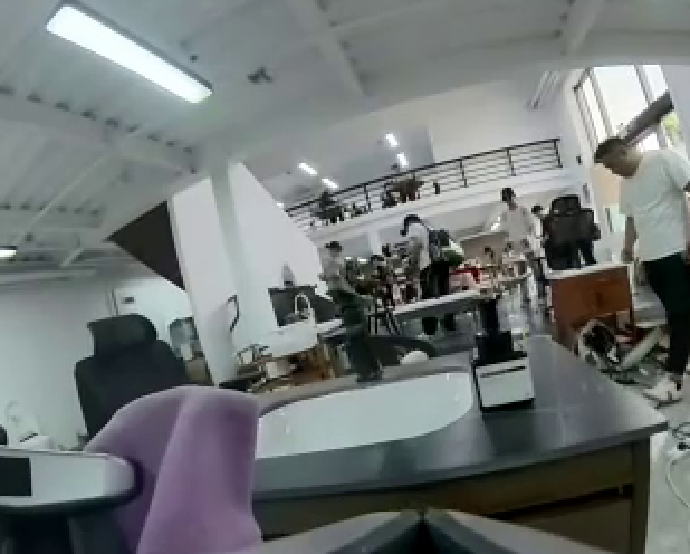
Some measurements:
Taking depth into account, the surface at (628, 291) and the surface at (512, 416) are 99.3 inches apart.
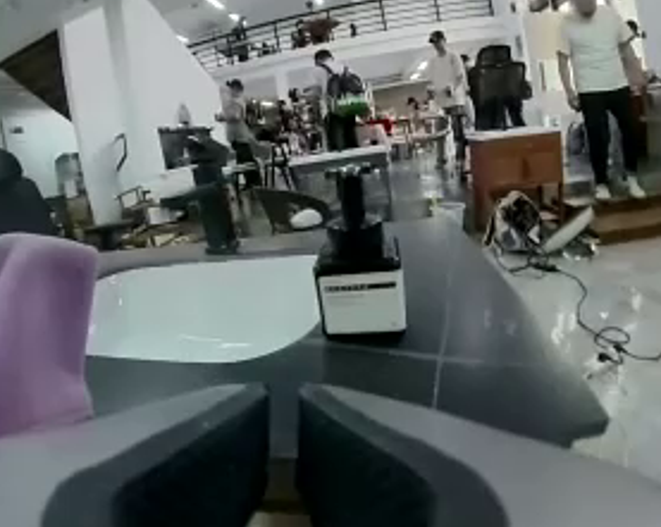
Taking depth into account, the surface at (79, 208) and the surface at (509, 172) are 165.2 inches apart.
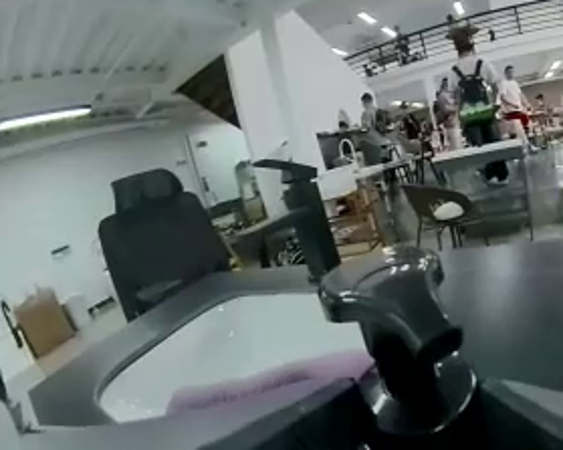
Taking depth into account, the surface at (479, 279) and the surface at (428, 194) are 67.2 inches apart.
